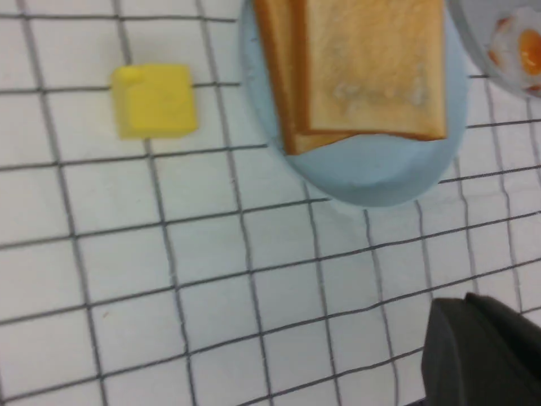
Operator: Tell me the distance from the viewpoint to pixel [480, 104]. Answer in metres. Round it. Just the number.
Robot: 0.42
Operator: I'm wondering how far pixel [17, 176] is from pixel [64, 301]. Answer in metres. Round it. Just the number.
Robot: 0.07
Operator: Distance from pixel [32, 54] to pixel [331, 345] in metres? Round it. Just the number.
Robot: 0.25
Operator: What distance is pixel [331, 261] from the camera at in metres? Round it. Just the number.
Robot: 0.34
Operator: In terms of distance to the camera, which is greater: pixel [64, 301] or pixel [272, 362]?
Robot: pixel [272, 362]
Operator: Which is nearer in depth, pixel [331, 345] or pixel [32, 54]?
Robot: pixel [32, 54]
